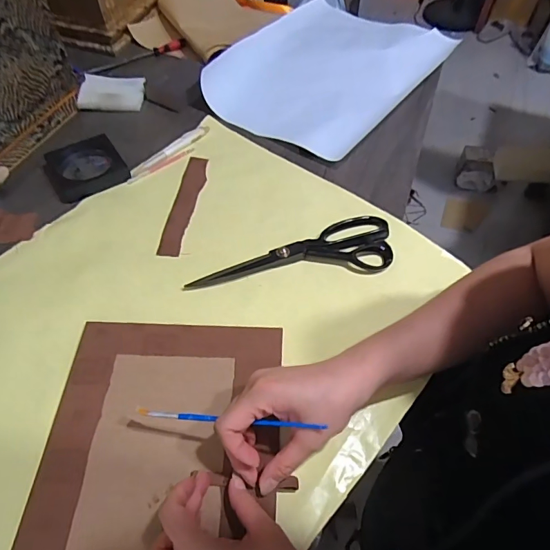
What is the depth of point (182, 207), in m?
0.551
